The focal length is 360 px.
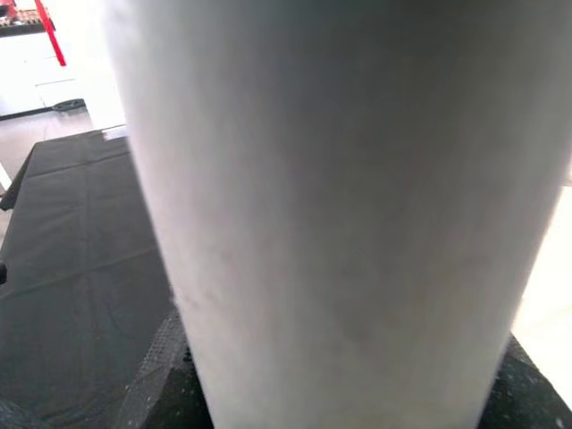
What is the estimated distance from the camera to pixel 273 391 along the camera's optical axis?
5.9cm

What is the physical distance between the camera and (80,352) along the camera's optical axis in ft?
1.100

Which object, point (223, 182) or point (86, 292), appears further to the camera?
point (86, 292)

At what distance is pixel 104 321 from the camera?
0.367 meters

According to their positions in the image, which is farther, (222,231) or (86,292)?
(86,292)

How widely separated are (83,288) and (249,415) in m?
0.420

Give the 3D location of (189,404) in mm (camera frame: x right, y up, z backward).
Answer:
(-17, -33, -63)

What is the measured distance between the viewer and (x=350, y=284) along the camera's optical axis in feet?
0.160

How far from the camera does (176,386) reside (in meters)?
0.062

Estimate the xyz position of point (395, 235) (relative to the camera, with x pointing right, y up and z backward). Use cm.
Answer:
(1.3, -0.3, -4.6)

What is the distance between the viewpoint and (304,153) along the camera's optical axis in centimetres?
4.2

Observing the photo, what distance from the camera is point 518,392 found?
0.062 metres

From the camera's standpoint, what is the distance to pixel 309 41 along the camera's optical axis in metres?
0.037

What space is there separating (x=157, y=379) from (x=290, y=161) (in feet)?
0.149

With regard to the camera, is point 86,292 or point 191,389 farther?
point 86,292

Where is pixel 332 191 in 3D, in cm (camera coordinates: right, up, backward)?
(0.5, 0.3, -4.4)

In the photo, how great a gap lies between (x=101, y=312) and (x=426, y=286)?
1.320ft

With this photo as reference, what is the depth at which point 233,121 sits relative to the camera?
0.041m

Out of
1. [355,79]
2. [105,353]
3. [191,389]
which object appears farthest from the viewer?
[105,353]

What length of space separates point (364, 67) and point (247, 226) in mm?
23

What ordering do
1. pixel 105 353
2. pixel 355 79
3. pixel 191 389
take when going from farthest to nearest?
pixel 105 353 > pixel 191 389 > pixel 355 79
